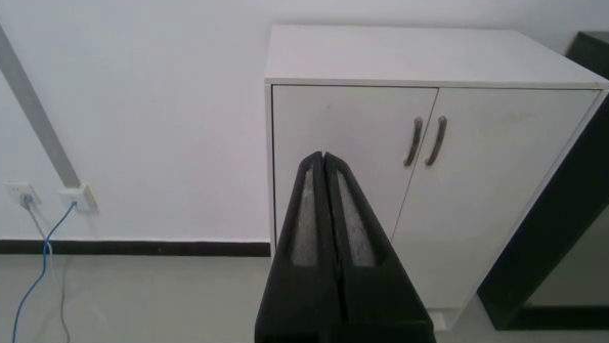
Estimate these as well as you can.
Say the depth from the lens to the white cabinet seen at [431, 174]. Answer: 0.562 m
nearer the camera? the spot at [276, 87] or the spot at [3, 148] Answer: The spot at [276, 87]
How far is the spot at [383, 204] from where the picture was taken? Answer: 0.599 m
